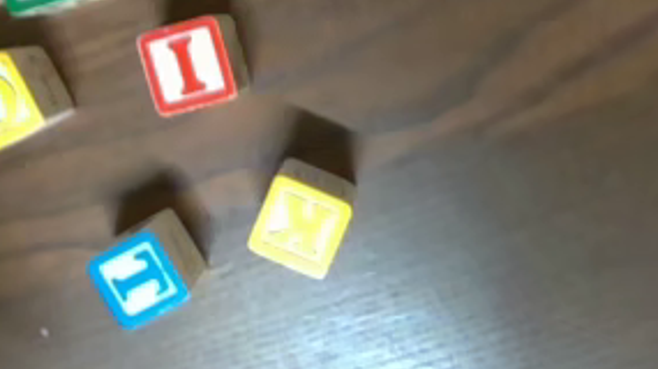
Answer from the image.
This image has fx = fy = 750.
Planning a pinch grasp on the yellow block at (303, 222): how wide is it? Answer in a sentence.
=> My estimate is 3.1 cm.
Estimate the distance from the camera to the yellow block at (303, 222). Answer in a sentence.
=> I'd estimate 27.1 cm.
